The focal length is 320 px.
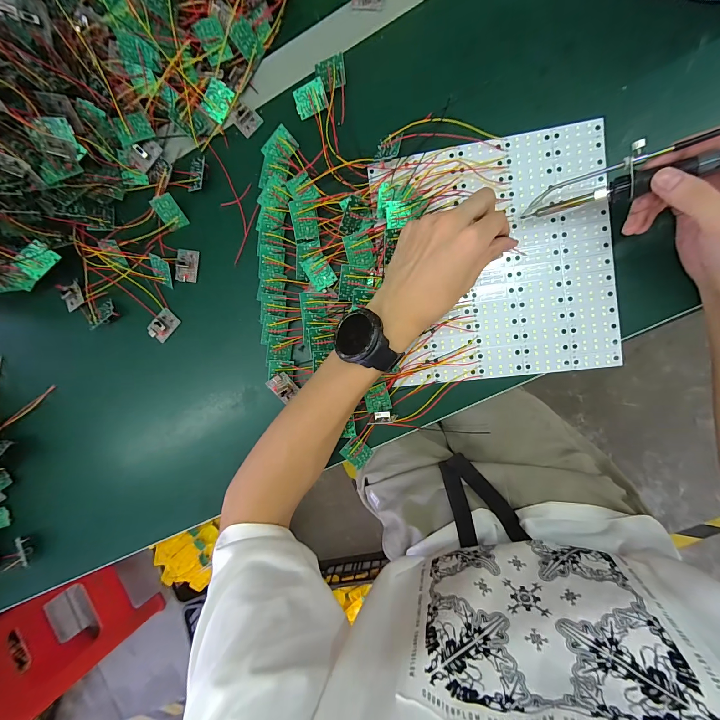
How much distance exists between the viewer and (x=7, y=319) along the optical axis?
1.382 feet

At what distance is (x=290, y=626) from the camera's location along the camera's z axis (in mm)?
241

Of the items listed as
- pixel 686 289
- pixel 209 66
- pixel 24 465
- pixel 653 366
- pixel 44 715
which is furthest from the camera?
pixel 44 715

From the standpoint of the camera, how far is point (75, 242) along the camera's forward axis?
0.370 m

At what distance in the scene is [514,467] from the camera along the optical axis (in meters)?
0.443

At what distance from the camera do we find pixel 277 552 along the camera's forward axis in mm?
276

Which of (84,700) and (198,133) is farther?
(84,700)

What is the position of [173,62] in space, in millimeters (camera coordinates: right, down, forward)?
(-191, -306, 324)

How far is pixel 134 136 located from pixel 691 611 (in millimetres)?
702

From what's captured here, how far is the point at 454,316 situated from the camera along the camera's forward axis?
1.088 ft

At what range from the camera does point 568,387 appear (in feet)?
3.336

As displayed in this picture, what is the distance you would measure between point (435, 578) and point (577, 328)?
30.1 cm

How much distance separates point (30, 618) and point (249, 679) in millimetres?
1564

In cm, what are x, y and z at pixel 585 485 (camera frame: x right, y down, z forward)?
(31.0, 17.2, 43.4)

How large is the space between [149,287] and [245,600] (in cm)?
34.3

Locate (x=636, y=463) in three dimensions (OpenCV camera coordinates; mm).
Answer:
(859, 322, 982)

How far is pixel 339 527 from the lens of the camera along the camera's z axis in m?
1.162

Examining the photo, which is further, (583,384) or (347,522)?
(347,522)

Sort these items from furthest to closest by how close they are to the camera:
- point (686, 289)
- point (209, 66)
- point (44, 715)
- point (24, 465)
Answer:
point (44, 715) → point (24, 465) → point (209, 66) → point (686, 289)

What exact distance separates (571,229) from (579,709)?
1.262ft

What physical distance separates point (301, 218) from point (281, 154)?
0.270 ft

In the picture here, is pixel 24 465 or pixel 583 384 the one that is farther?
pixel 583 384

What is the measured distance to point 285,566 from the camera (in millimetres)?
270
